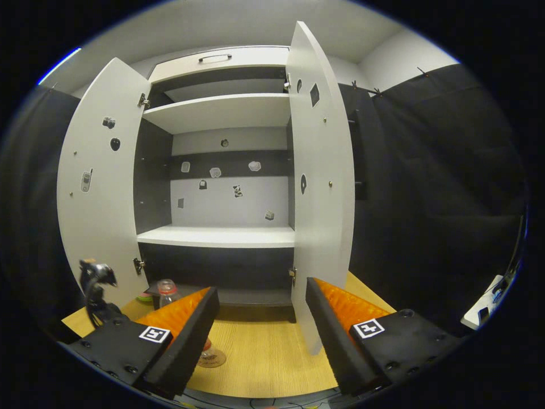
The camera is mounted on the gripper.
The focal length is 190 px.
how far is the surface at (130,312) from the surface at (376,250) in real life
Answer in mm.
Roughly 1350 mm
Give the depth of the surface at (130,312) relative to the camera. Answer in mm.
Roughly 408 mm
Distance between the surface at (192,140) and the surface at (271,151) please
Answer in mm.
Roughly 341 mm
